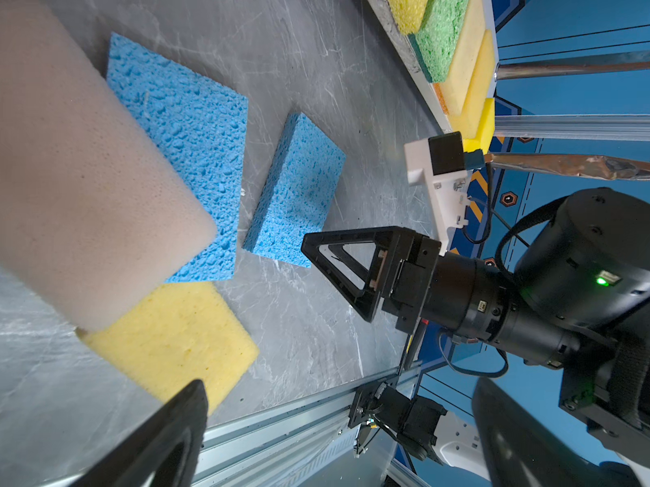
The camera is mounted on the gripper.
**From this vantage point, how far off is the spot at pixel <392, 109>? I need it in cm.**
It's 37.1 cm away.

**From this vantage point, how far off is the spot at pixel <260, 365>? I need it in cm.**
It's 29.1 cm away.

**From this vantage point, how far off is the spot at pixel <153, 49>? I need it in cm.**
It's 16.3 cm away.

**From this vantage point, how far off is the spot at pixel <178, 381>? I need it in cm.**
It's 19.9 cm away.

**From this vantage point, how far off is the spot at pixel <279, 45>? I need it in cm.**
It's 22.1 cm away.

